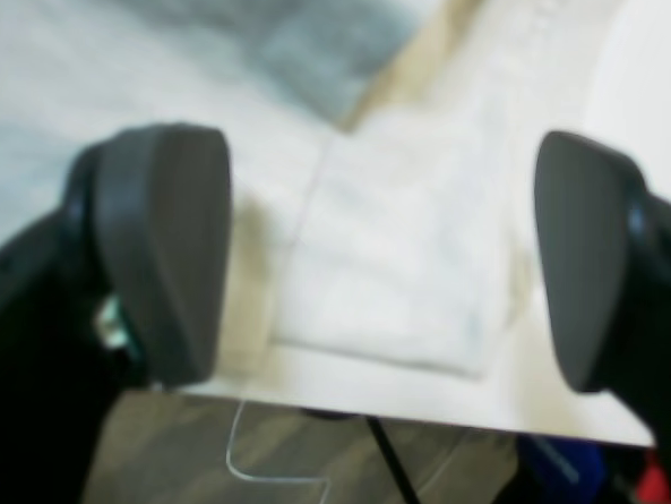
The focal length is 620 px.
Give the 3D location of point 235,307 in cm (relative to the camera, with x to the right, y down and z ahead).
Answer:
(-2.4, 1.4, 15.7)

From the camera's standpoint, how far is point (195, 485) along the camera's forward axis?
3.592 feet

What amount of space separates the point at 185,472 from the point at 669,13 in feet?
3.524

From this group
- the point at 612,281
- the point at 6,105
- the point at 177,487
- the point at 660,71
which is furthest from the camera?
the point at 177,487

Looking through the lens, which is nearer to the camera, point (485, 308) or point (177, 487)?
point (485, 308)

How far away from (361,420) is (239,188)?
1057 millimetres

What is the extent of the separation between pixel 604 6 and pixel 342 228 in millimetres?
88

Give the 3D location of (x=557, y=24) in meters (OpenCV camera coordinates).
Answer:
(0.056, -0.057, 0.149)

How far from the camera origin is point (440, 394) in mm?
193

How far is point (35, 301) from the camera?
2.92 inches

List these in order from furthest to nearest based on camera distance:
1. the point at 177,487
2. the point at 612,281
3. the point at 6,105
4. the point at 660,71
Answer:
the point at 177,487
the point at 660,71
the point at 6,105
the point at 612,281

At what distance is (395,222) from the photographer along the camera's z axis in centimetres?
16.0

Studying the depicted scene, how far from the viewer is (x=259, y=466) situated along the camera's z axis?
112.1 centimetres

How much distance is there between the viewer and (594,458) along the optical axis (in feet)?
0.976

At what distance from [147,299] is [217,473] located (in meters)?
1.099

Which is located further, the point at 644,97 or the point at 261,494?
the point at 261,494

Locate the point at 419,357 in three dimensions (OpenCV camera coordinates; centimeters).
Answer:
(2.5, 3.1, 18.3)

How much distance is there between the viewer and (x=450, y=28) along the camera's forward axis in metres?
0.141

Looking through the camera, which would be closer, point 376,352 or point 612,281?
point 612,281

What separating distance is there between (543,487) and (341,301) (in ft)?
0.717

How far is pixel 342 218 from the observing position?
155 millimetres

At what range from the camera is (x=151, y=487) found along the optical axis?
1071mm

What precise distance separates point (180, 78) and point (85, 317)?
0.065 metres
